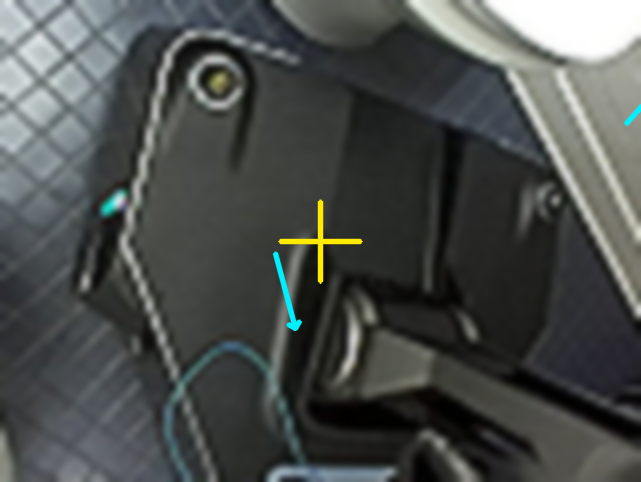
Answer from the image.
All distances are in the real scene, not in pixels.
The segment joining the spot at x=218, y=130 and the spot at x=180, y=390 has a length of twenty-eight centimetres.
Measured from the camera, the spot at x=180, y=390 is fifty-nine centimetres away.
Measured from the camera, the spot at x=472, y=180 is seventy-nine centimetres away.
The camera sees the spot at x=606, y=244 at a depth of one hundred thirty-eight centimetres.
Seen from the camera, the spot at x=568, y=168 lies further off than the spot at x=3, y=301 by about forty-eight centimetres.
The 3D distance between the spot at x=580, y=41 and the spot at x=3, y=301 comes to eighty centimetres.
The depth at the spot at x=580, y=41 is fifty-nine centimetres.
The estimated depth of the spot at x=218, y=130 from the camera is sixty-one centimetres.
